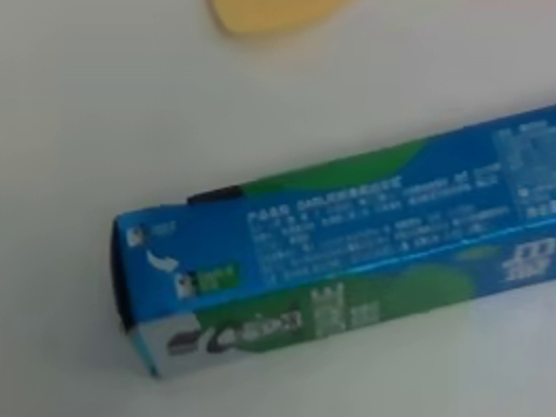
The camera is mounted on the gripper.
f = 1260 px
What's the spatial distance between the surface at (209, 60) and the surface at (268, 236)? (Unit: centimeters) Return JSON.
=> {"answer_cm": 12.9}
How far would I have to move to get from the surface at (72, 163) to the surface at (266, 390) in a straight line? (Unit: centimeters) Return JSON.
=> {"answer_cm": 13.1}
Let me know the depth of the surface at (209, 60). (Unit: centimeters) Return JSON.
=> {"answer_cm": 55.3}
